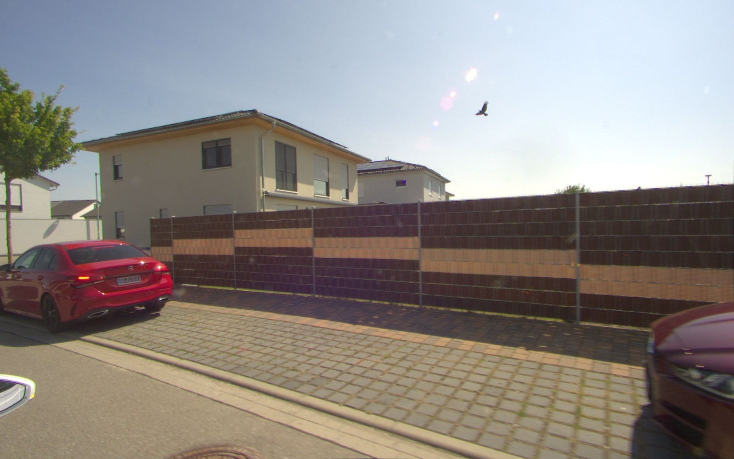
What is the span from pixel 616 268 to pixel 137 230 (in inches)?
787

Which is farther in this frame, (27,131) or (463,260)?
(27,131)

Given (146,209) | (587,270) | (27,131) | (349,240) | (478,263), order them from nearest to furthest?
(587,270) < (478,263) < (349,240) < (27,131) < (146,209)

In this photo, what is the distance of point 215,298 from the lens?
833 cm

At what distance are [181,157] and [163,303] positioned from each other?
1210cm

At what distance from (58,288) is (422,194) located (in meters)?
27.0

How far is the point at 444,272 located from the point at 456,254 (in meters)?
0.39

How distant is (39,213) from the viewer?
3314 centimetres

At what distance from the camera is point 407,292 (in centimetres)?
695

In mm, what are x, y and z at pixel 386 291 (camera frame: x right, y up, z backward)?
(361, -1002, -7159)

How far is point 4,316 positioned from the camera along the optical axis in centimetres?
742

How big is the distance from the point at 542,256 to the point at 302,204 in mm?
14289

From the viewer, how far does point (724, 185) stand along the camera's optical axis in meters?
4.54

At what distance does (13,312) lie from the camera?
763 cm

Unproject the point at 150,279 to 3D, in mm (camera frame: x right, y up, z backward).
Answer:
(-3858, -729, -6676)

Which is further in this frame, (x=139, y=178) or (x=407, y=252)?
(x=139, y=178)

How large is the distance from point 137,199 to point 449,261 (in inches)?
695

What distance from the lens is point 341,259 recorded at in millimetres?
7755

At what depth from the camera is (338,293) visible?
7.80 m

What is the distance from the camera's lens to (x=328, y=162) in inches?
835

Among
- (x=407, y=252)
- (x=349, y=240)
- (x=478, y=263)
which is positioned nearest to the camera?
(x=478, y=263)

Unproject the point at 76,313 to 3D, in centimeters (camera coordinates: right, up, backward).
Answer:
(-455, -116, -586)
